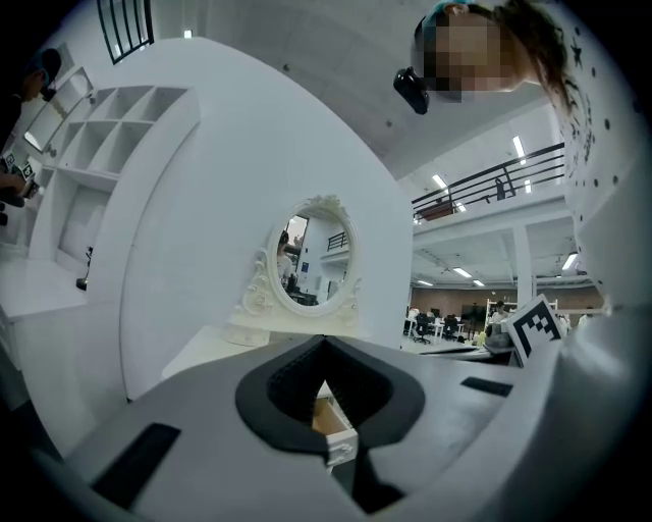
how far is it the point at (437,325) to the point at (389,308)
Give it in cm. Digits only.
542.4

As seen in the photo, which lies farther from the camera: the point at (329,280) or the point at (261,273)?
point at (329,280)

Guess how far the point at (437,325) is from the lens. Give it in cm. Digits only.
464.4

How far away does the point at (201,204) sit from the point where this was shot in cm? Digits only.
63.0

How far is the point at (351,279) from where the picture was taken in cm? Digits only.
92.5

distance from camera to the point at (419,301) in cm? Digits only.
594.5

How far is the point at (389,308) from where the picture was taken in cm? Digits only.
109.0

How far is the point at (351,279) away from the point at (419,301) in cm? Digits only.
654.7

